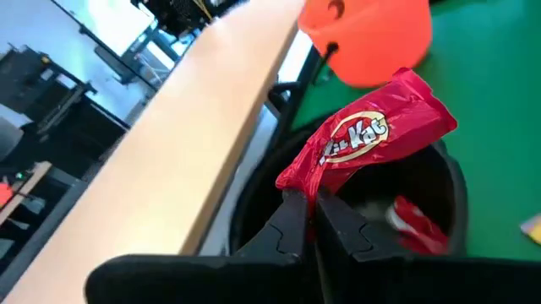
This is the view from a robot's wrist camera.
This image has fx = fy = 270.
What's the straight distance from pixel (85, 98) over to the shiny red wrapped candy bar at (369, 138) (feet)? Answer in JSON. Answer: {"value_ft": 11}
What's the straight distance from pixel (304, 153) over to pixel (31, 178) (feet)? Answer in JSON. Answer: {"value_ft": 10}
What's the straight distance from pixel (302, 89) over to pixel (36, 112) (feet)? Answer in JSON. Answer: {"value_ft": 10}
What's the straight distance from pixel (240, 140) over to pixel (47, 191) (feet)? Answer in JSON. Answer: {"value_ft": 9}
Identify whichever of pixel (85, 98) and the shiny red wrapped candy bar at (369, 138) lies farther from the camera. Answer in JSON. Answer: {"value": "pixel (85, 98)"}
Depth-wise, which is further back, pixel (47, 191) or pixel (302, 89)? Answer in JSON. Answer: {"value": "pixel (47, 191)"}
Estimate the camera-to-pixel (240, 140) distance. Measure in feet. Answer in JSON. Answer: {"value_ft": 2}
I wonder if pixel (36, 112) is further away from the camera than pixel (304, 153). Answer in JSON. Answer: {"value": true}
